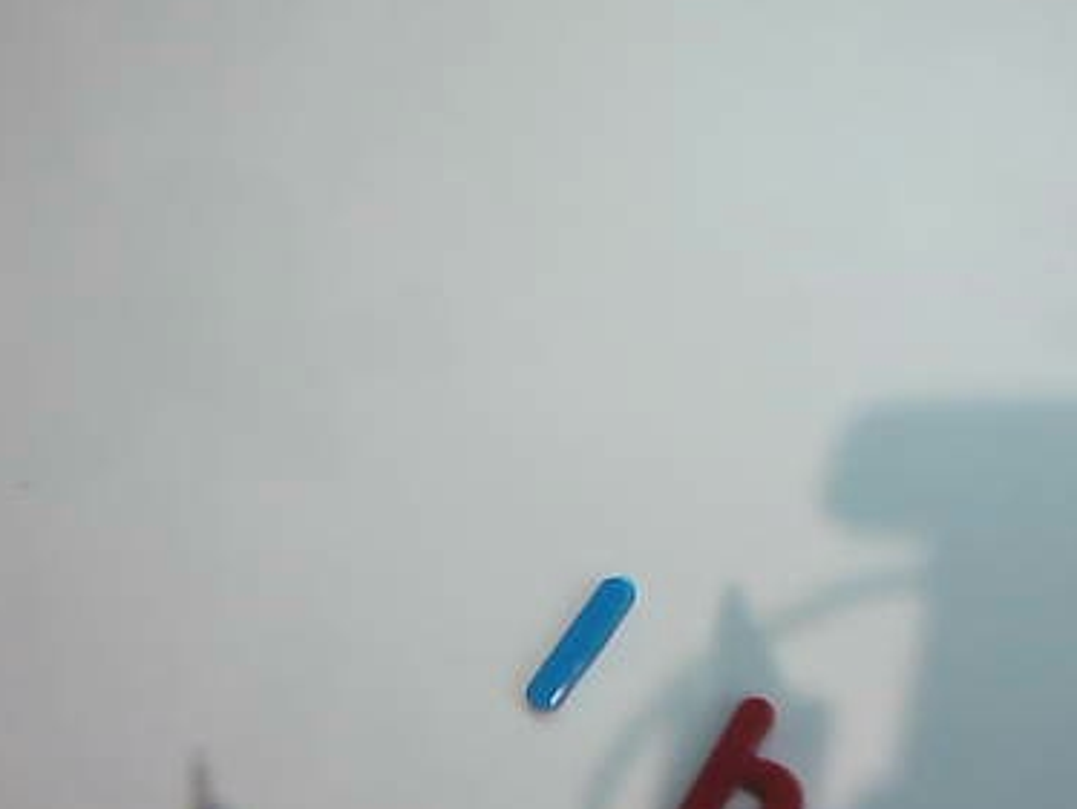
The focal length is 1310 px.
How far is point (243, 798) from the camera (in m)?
0.288
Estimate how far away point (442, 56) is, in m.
0.339
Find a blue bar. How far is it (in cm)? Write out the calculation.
Location: (591, 629)
Endpoints: (536, 709), (627, 579)
Size in pixels = √((627 − 536)² + (709 − 579)²) = 159 px
True size ≈ 3.3 cm
Depth = focal length × true size / size in pixels = 1310 × 3.3 / 159 = 27.2 cm
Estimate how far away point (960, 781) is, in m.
0.249
